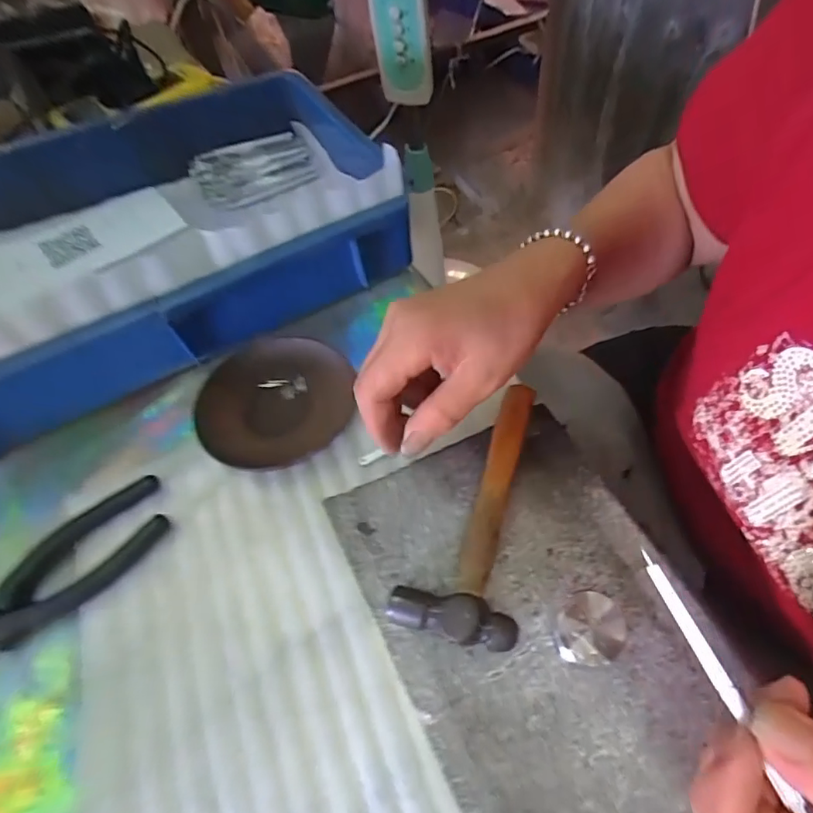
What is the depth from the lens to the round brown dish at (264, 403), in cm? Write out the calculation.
Opposite edges: (194, 404), (356, 404)
Actual size across the view ≈ 12.4 cm
Size in the image = 356 − 194 = 162 px
Focal length ≈ 510 px
Distance from the camera = focal length × actual size / size in the image = 510 × 12.4 / 162 = 39.0 cm
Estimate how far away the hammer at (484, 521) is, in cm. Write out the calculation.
Opposite edges: (514, 384), (497, 651)
Actual size across the view ≈ 15.2 cm
Size in the image = √((514 − 497)² + (651 − 384)²) = 268 px
Distance from the camera = focal length × actual size / size in the image = 510 × 15.2 / 268 = 28.9 cm
